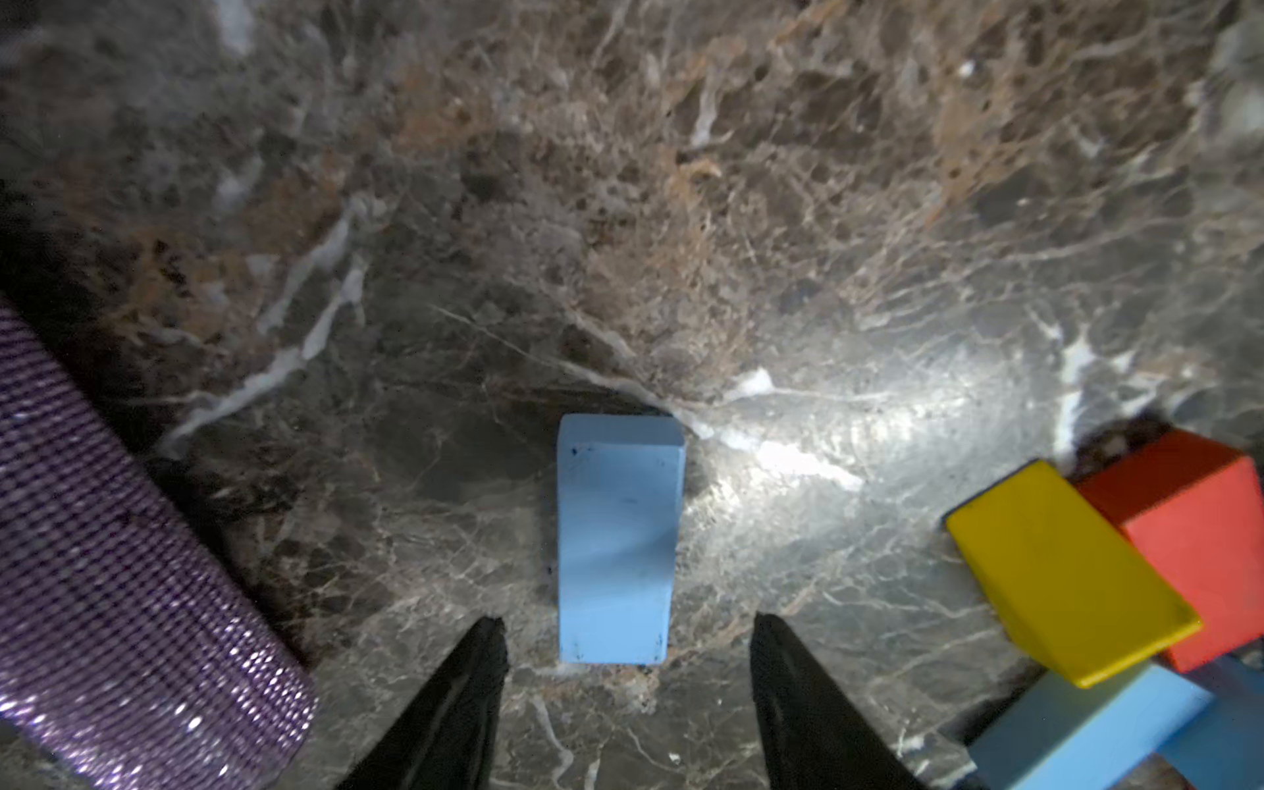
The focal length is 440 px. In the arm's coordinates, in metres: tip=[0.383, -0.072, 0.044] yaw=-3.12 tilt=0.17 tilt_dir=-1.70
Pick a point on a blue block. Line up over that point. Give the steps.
Blue block: pixel (621, 456)
Where the gripper would land: (620, 587)
Error right in the image ≈ 0.001 m
Error up in the image ≈ 0.034 m
Image right, in the arm's axes = (cos(yaw), sin(yaw)) = (cos(-3.12), sin(-3.12)) = (-1.000, -0.022)
Image up, in the arm's axes = (-sin(yaw), cos(yaw)) = (0.022, -1.000)
Move = error right × image right + error up × image up = 0.001 × (-1.000, -0.022) + 0.034 × (0.022, -1.000) = (0.000, -0.034) m
New position = tip + move = (0.383, -0.072) + (0.000, -0.034) = (0.383, -0.106) m
Length of the move = √(0.000² + (-0.034)²) = 0.034 m
Lined up before the move (within 0.02 m)? 0.034 ≥ 0.02, so no
